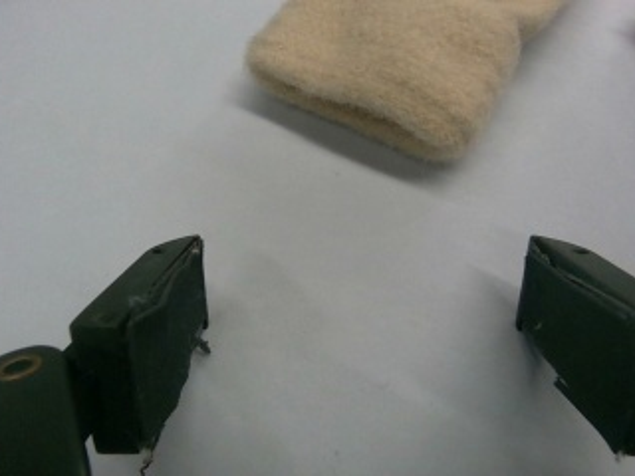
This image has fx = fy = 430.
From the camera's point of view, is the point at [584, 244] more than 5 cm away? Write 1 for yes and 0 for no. 1
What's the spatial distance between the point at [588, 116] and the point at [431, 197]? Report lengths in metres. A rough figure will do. Just about 0.06 m.
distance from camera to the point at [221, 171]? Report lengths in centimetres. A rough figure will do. Roughly 13 cm.
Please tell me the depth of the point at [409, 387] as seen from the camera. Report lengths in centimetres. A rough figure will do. Close to 10 cm.
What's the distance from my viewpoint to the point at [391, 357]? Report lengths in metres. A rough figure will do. Somewhere near 0.10 m.
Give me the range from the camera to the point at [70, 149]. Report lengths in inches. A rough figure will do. The depth is 5 in.
